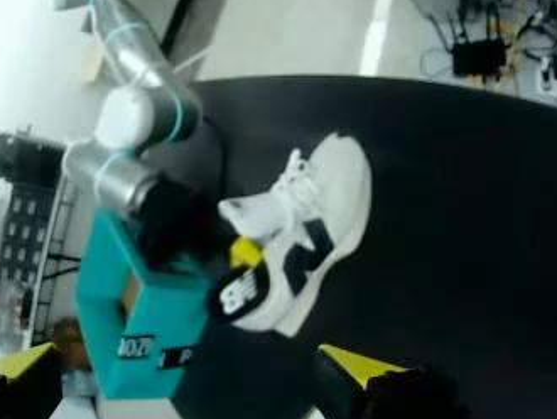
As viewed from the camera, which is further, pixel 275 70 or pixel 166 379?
pixel 275 70

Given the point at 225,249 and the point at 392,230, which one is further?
the point at 225,249

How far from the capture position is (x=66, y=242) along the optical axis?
297.4 centimetres

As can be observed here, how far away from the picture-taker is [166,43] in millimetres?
3085

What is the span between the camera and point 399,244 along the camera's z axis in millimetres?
416

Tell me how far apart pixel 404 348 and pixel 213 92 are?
69.2 centimetres

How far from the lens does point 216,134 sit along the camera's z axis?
0.766 metres

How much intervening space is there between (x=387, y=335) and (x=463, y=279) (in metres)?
0.112

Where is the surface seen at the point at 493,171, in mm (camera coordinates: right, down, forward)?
(245, -42, 345)

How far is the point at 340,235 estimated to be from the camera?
446mm

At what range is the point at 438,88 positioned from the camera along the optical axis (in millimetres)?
411

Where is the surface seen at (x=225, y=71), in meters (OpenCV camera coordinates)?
(-0.341, -0.976, 2.379)

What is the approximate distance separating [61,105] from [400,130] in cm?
301.1

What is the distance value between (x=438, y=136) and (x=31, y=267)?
3.110 m

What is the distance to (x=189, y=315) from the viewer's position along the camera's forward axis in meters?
0.615

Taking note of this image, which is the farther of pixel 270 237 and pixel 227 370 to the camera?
pixel 227 370

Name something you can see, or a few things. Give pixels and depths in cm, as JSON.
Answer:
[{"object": "shoe", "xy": [311, 217], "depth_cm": 44.2}]

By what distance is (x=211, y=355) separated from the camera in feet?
2.014
